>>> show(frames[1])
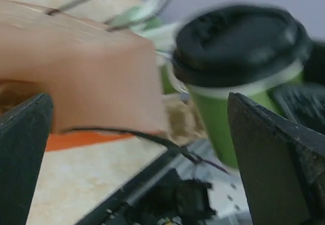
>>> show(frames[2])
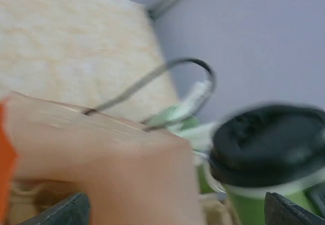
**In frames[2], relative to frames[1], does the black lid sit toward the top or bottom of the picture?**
bottom

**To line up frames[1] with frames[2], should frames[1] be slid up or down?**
down

